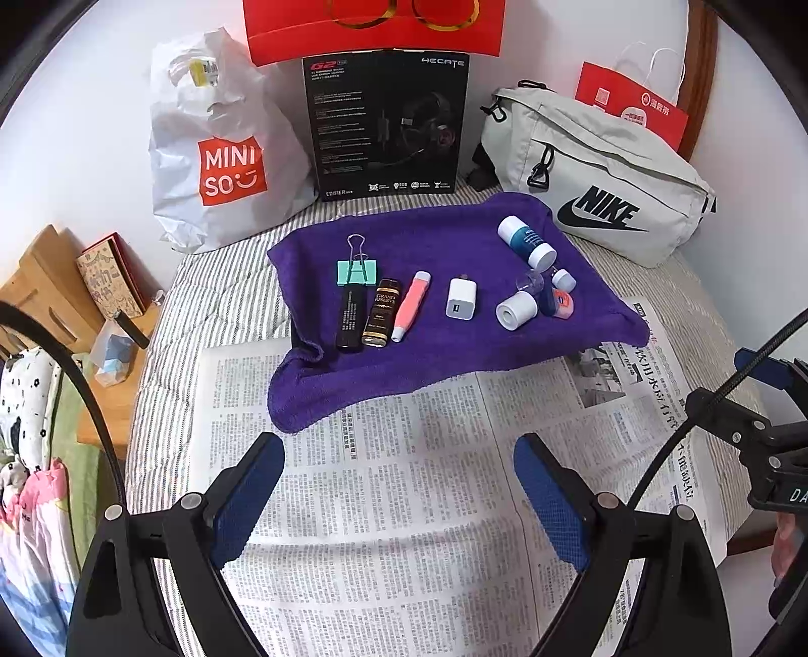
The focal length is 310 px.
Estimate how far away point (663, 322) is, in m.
0.311
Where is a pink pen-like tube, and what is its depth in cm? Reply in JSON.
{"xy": [412, 306], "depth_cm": 29.5}
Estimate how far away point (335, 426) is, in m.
0.249
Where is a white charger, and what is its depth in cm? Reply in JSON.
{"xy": [461, 306], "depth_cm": 28.6}
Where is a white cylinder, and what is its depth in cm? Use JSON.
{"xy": [516, 312], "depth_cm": 27.4}
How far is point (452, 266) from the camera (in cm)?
34.3
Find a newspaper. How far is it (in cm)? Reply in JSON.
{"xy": [404, 506], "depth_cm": 21.0}
